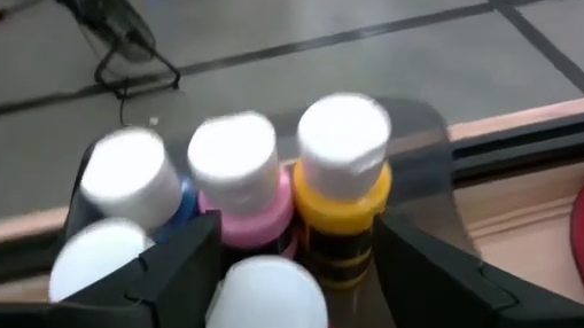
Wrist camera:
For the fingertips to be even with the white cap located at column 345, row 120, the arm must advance 1.1 centimeters.
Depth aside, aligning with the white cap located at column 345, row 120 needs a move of 1.4 centimeters right and 3.2 centimeters up.
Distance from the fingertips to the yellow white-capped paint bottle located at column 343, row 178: 2.1 centimeters.
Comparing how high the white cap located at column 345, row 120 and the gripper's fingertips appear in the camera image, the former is higher.
